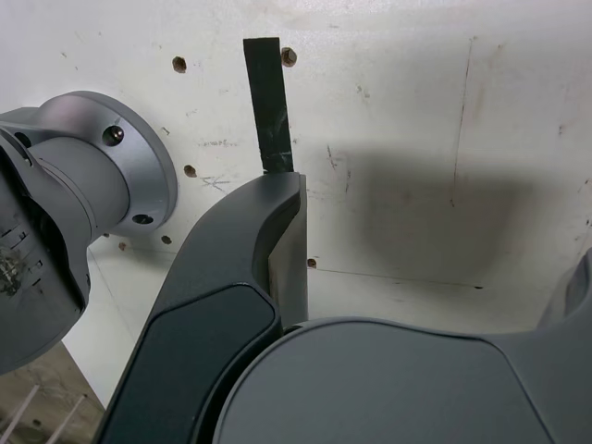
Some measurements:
Q: Give me the depth of point (483, 178). No need to be exact.
A: I'd say 20 cm.
Q: Of the two, point (168, 318) and point (561, 63), which one is farther back?
A: Point (561, 63) is the more distant one.
Q: checking depth order, point (17, 319) or point (137, 37) nearer the camera?
A: The closer one is point (17, 319).
Q: How far back from the lens is point (313, 155)? No need to be exact.
A: Looks like 21 cm.
Q: Distance between point (561, 63) and point (356, 213) please
No need to be exact.
A: About 12 cm.
Q: Compute the depth of point (356, 213) in camera coordinates. No need to be exact.
A: It's roughly 23 cm from the lens.
